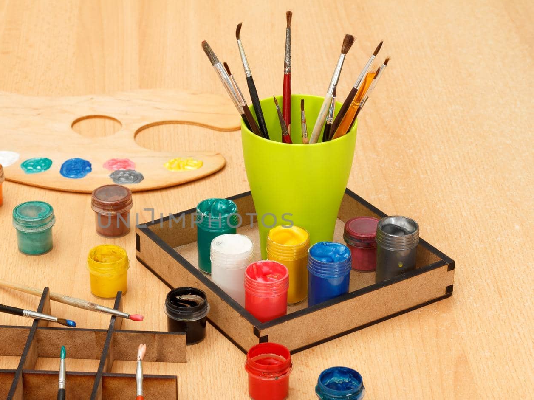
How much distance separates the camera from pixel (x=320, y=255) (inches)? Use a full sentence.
Pixel (x=320, y=255) has a depth from the camera of 43.3 inches.

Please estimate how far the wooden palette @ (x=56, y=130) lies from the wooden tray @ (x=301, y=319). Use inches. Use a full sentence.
The 3D distance between the wooden palette @ (x=56, y=130) and the wooden tray @ (x=301, y=319) comes to 17.3 inches.

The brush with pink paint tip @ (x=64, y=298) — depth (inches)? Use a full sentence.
The estimated depth of the brush with pink paint tip @ (x=64, y=298) from the camera is 44.3 inches.

